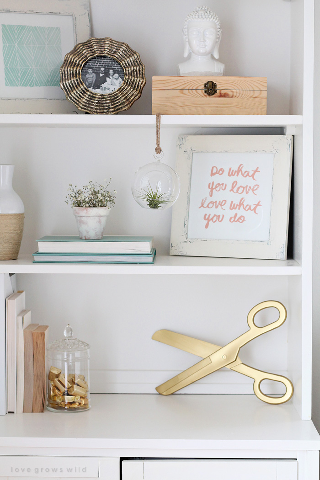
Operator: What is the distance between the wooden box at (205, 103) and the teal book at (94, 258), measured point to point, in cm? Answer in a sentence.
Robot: The wooden box at (205, 103) and the teal book at (94, 258) sit about 40.6 cm from each other.
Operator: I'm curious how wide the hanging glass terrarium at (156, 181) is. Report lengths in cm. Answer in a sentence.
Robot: The breadth of the hanging glass terrarium at (156, 181) is about 9.6 cm.
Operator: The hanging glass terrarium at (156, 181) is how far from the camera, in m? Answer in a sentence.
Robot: The hanging glass terrarium at (156, 181) is at a depth of 1.489 m.
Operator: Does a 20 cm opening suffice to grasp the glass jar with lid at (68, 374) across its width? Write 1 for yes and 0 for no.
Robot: 1
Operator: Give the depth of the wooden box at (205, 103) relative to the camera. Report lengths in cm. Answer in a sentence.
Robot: The wooden box at (205, 103) is at a depth of 153.2 cm.
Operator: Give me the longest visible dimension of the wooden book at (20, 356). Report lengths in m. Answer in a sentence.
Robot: Tip to tip, the wooden book at (20, 356) measures about 0.226 m.
